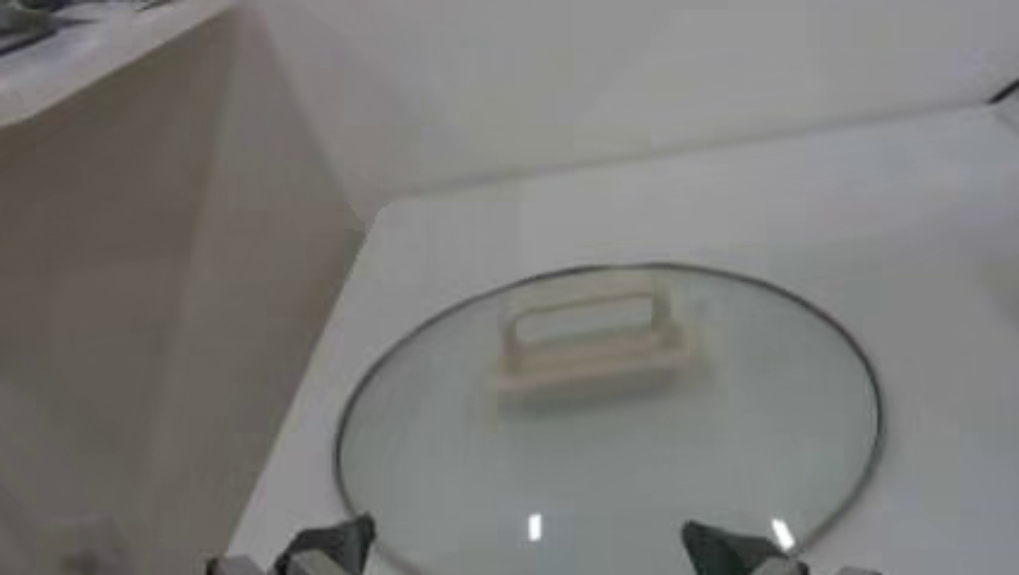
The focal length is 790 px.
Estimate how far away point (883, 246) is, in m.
0.504
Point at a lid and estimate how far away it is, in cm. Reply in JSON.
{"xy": [618, 402], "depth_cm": 41.9}
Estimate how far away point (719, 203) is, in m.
0.598
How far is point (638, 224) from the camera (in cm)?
59.1
